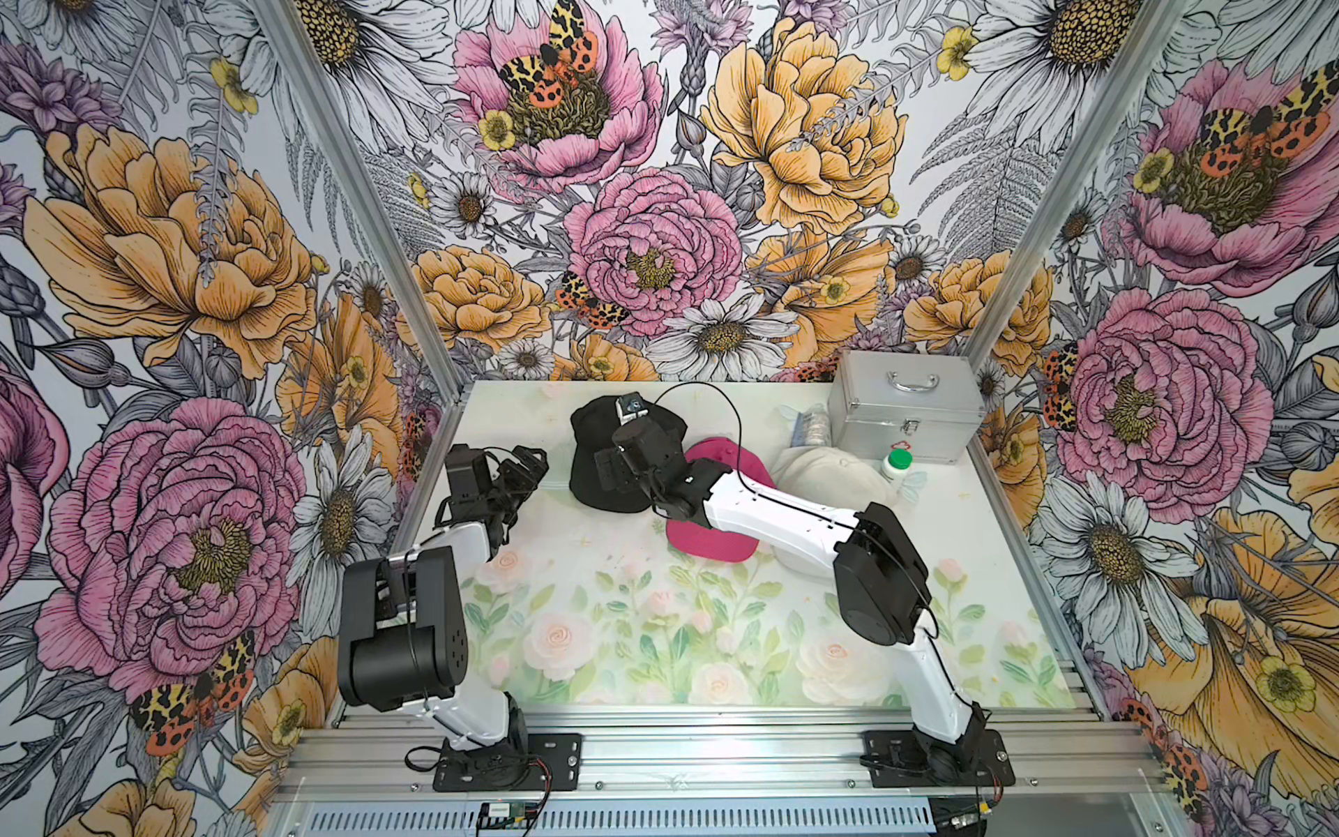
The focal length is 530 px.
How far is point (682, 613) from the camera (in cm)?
89.4
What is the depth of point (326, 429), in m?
0.84
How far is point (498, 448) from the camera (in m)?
0.83
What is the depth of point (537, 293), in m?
1.09
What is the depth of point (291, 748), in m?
0.76
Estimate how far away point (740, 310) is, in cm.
111.6
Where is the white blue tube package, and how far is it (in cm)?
(812, 427), 113.5 cm
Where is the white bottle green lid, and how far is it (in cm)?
(898, 462), 98.2 cm
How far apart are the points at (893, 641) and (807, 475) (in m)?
0.41
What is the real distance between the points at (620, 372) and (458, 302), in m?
0.38
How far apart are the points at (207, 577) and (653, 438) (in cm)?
55.3
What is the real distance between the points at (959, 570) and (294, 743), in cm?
109.0
